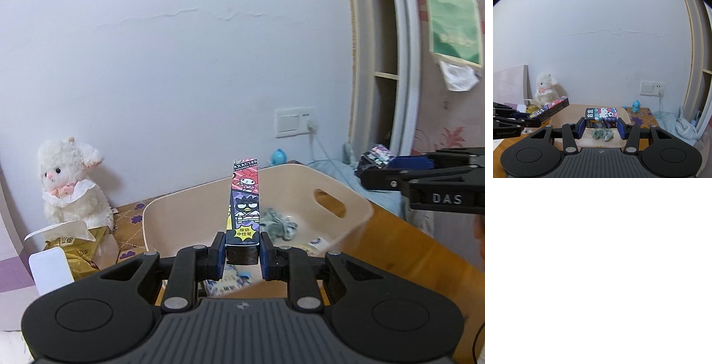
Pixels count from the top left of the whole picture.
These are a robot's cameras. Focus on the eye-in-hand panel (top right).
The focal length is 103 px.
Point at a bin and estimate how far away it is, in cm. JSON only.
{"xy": [626, 113], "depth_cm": 34.3}
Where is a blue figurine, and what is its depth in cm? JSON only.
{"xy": [636, 106], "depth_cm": 56.6}
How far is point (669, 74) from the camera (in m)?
0.547
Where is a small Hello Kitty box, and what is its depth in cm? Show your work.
Location: (601, 117)
Edges: (585, 118), (618, 117)
Apparent size = √((618 - 585)² + (118 - 117)²) = 33 px
Physical size ≈ 4.4 cm
Depth = focal length · physical size / apparent size = 103 · 4.4 / 33 = 13.7 cm
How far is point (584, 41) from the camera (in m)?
0.517
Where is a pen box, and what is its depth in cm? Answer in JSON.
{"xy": [553, 108], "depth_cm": 21.6}
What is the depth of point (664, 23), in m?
0.420
